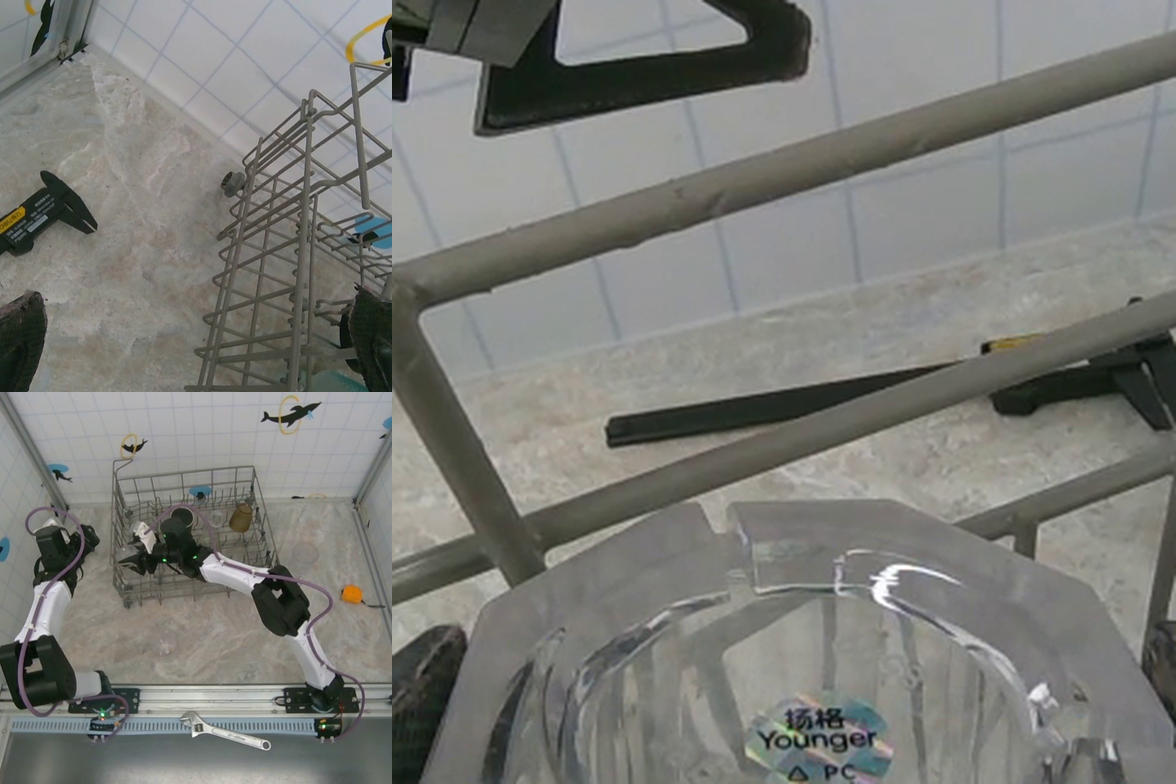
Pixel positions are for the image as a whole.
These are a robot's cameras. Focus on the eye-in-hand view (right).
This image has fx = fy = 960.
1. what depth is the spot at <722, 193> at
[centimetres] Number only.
8.9
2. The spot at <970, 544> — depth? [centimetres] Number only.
9.4
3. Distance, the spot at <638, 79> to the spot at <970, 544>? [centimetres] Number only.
15.2
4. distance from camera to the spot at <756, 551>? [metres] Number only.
0.094
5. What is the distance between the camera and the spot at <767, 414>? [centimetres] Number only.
40.2
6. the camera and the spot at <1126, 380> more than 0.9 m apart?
no
